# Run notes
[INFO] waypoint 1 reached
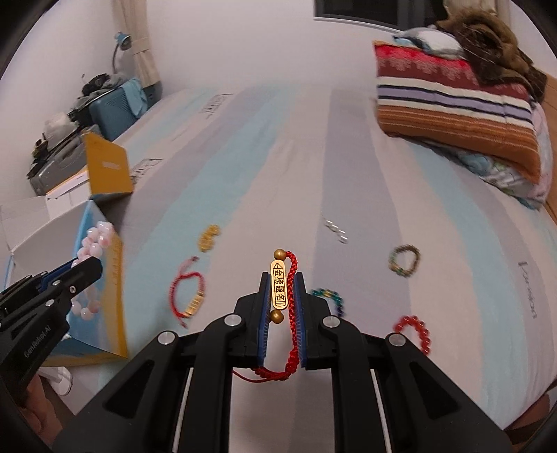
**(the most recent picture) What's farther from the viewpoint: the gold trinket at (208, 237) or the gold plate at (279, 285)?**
That's the gold trinket.

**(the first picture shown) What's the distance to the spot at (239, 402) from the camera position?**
I'd estimate 180mm.

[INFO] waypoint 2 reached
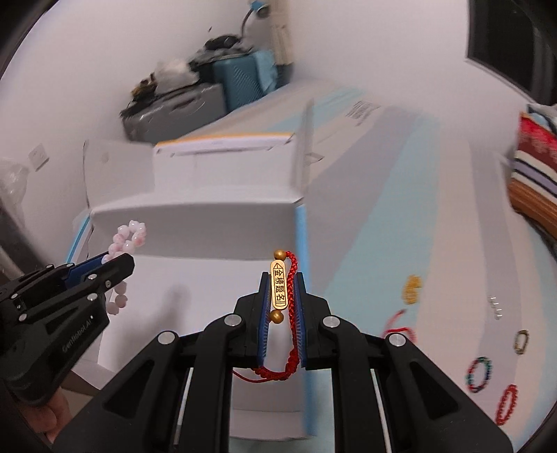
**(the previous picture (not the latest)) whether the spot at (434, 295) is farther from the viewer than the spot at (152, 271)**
No.

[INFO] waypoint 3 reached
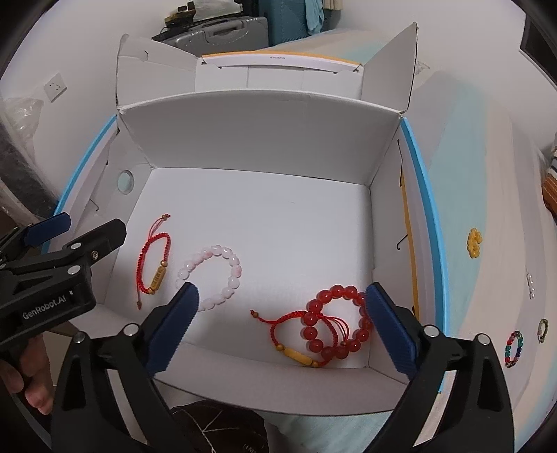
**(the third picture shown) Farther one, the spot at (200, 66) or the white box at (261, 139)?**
The spot at (200, 66) is the more distant one.

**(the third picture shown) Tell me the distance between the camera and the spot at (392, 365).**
That's 130mm.

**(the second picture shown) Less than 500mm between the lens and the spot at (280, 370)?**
Yes.

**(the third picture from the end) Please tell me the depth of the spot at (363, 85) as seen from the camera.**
I'd say 875mm.

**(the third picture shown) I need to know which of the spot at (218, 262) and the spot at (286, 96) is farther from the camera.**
The spot at (218, 262) is farther.

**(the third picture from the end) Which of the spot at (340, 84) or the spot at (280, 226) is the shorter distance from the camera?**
The spot at (280, 226) is in front.

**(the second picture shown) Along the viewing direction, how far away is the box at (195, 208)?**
The camera is 245mm from the box at (195, 208).

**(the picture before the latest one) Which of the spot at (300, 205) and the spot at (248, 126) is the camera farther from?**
the spot at (248, 126)

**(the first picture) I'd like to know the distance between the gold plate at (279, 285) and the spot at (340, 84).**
Around 1138mm, point to point.

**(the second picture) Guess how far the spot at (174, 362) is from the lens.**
About 53mm.

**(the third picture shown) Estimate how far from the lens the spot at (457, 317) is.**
Approximately 180mm.

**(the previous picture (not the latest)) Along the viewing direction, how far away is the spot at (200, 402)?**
38mm.

